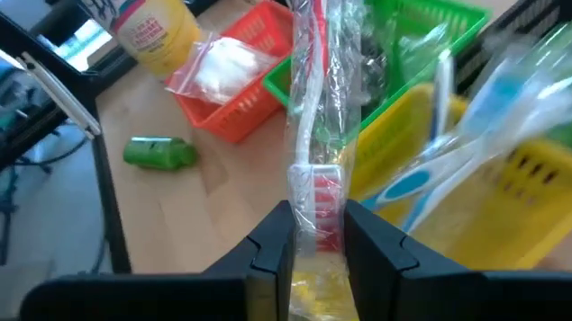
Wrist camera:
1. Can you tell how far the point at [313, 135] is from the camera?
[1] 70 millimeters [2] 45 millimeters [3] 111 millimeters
[3]
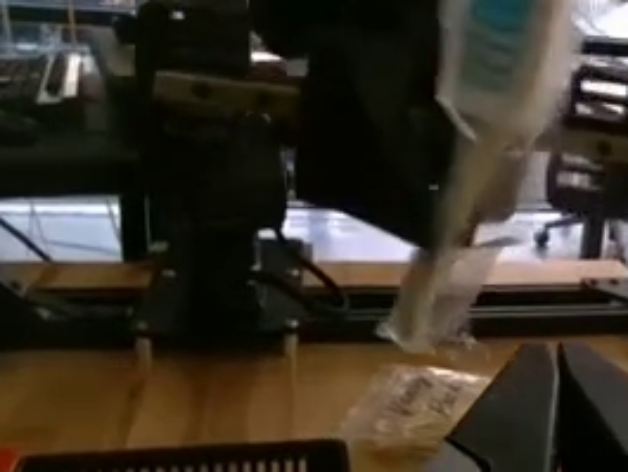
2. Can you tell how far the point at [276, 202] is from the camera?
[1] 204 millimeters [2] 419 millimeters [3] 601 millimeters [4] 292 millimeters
[3]
